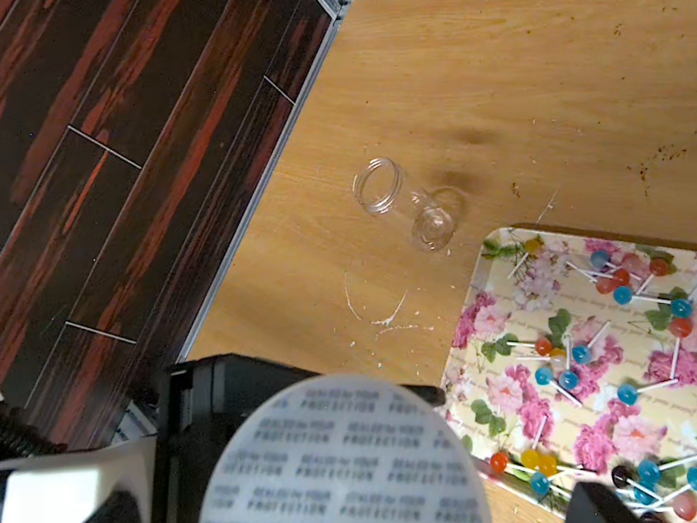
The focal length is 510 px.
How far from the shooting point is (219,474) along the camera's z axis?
3.72 inches

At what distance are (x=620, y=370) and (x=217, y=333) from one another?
1.721 feet

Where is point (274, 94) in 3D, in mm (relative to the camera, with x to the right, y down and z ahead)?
(-128, -272, 867)

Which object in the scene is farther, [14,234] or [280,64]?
[280,64]

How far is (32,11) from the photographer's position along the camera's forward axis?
1.952 ft

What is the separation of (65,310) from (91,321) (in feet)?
0.134

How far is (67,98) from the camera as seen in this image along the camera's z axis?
0.646 m

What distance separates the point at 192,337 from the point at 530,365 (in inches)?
21.09

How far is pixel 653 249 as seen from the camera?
427 millimetres

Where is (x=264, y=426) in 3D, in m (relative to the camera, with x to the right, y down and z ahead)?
(-0.016, 0.028, 0.097)

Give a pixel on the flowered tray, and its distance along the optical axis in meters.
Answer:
(464, 326), 0.506 meters

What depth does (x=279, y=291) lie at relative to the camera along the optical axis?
2.291ft

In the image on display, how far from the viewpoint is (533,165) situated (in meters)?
0.529

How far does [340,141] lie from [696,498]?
542 millimetres

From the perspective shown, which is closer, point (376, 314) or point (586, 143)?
point (586, 143)

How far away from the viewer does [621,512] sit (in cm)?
8.8

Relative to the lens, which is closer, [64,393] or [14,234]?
[14,234]

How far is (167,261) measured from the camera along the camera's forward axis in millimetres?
805
